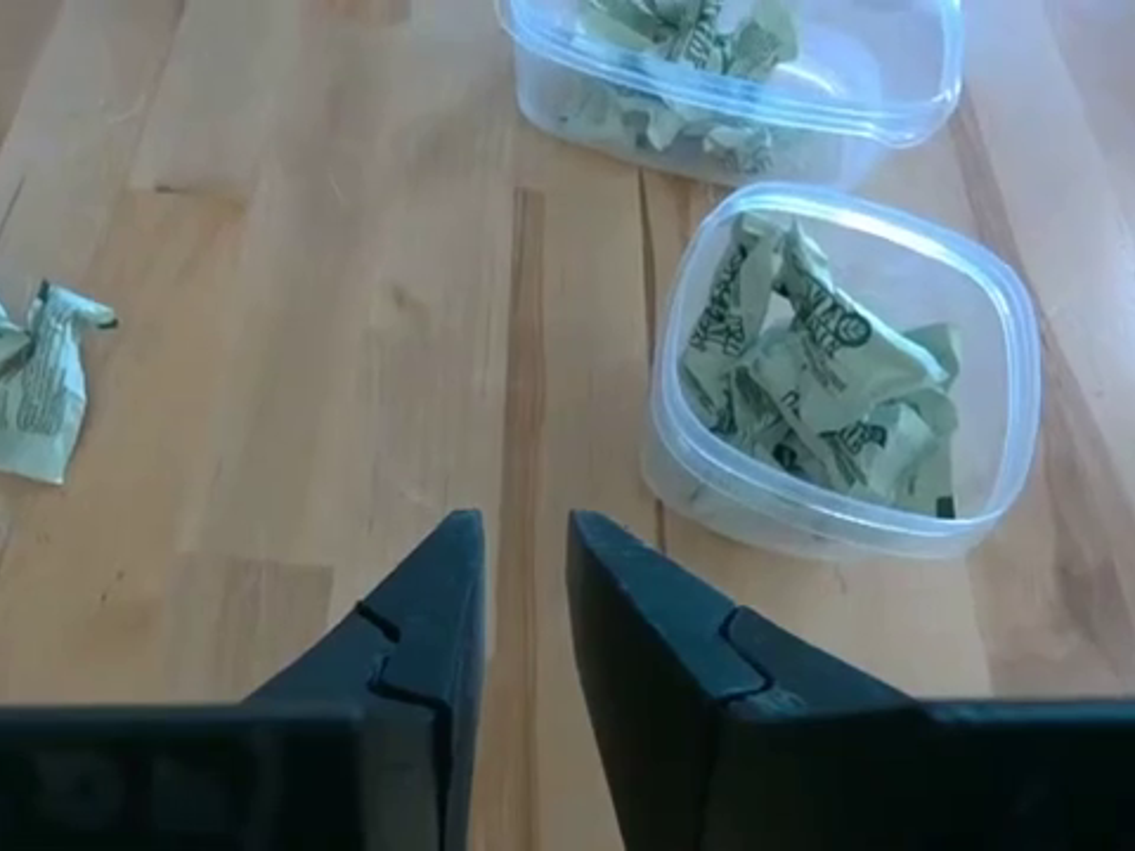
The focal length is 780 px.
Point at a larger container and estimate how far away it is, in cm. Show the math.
Position in the image: (854, 102)
Endpoints: (519, 93), (958, 93)
Size in the image = 958 - 519 = 439 px
True size ≈ 13.6 cm
Distance from the camera = focal length × true size / size in the image = 780 × 13.6 / 439 = 24.2 cm
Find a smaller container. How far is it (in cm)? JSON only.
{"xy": [916, 273], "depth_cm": 19.2}
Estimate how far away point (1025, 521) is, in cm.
22.1
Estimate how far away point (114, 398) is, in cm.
22.3
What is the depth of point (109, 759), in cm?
3.5
